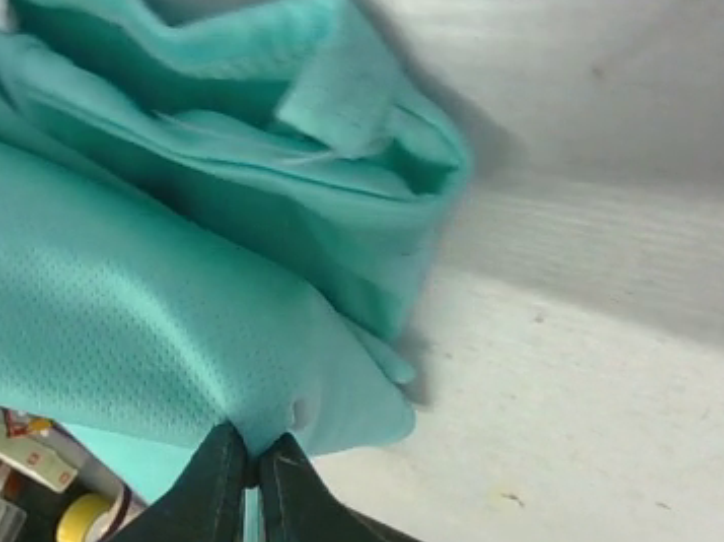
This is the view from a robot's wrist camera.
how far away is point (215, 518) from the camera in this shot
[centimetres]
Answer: 9.3 cm
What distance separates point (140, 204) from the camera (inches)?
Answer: 6.7 in
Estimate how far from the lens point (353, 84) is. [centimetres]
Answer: 13.4 cm
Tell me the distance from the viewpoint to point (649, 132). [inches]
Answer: 4.8 in
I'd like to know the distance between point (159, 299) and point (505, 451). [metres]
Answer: 0.134 m
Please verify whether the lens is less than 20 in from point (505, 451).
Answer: Yes
